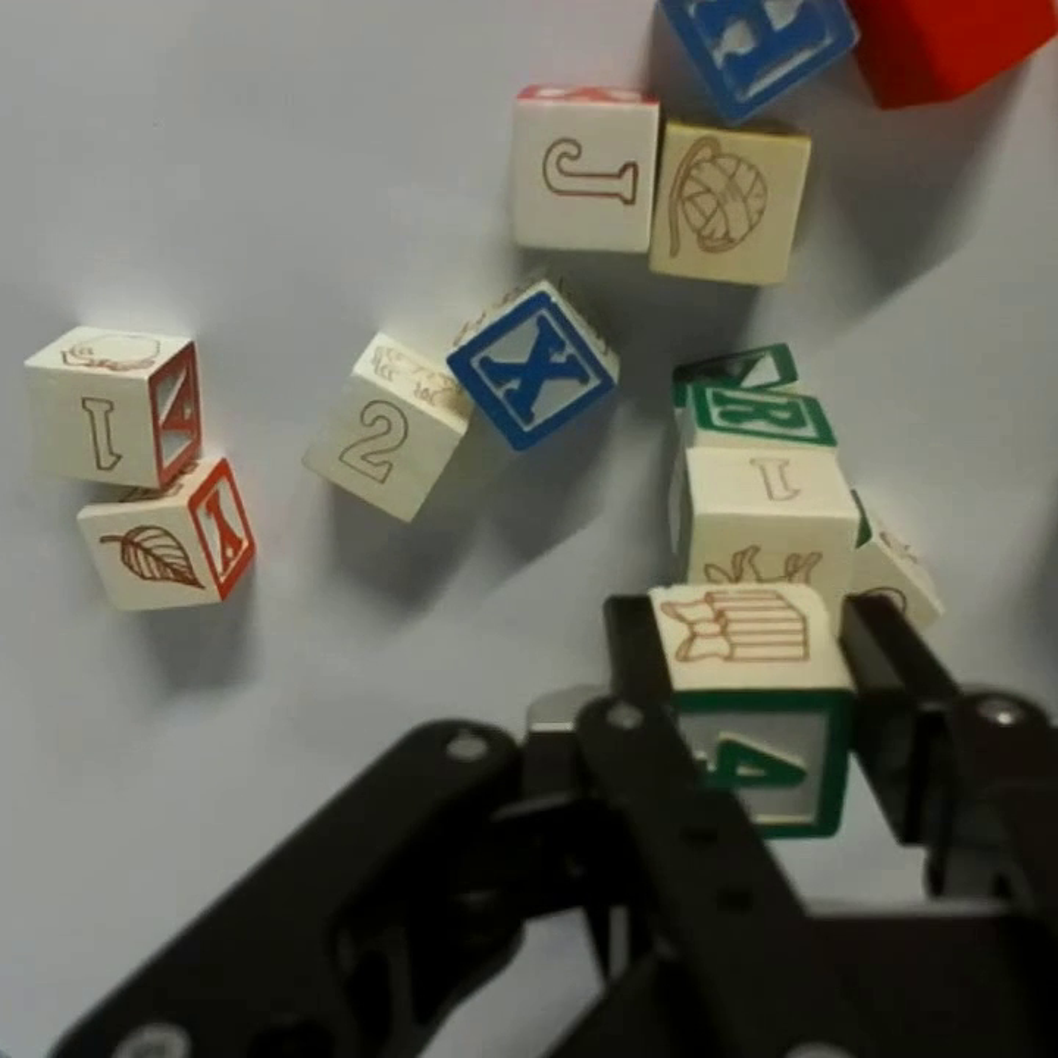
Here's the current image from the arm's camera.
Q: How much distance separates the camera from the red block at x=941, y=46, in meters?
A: 0.206 m
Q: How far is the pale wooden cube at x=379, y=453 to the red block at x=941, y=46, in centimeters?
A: 14.7 cm
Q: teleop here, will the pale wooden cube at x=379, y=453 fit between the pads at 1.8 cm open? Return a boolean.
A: false
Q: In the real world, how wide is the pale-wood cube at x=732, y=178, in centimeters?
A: 2.9 cm
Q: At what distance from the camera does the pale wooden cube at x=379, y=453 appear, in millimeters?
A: 257 mm
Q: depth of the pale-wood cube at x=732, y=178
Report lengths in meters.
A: 0.222 m
